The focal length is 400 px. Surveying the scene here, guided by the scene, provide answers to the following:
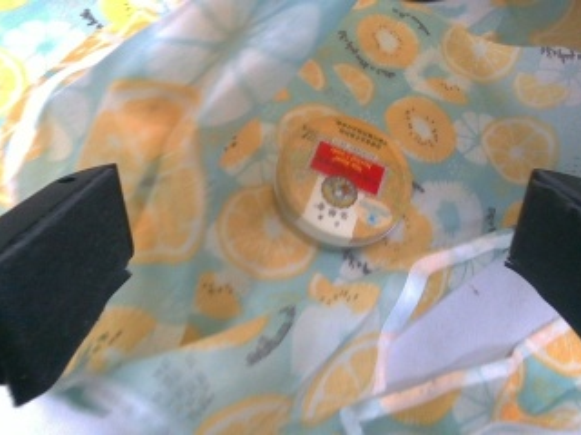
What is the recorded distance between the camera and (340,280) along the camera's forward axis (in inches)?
7.78

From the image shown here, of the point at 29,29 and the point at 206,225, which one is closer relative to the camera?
the point at 206,225

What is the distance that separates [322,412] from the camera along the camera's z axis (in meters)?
0.136

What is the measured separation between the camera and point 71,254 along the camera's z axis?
0.232 ft

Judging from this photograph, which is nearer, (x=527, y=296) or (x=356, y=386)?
(x=356, y=386)

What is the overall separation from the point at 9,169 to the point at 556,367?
0.288m

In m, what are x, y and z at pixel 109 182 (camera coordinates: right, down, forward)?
(-0.037, -0.007, 0.081)

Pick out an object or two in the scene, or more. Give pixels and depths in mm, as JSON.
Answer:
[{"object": "round flat tin", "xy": [342, 182], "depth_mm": 196}]

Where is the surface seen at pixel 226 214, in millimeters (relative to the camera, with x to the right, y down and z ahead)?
(-33, -1, 200)

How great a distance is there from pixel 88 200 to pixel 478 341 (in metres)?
0.194

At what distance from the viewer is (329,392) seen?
0.136m

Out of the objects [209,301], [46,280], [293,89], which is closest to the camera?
[46,280]

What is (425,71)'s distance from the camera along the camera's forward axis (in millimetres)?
265

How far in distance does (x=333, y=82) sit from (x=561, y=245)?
199 millimetres

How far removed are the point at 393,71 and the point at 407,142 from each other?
0.055m

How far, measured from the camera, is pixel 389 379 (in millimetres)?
183

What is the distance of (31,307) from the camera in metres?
0.062

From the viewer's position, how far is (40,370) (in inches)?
2.54
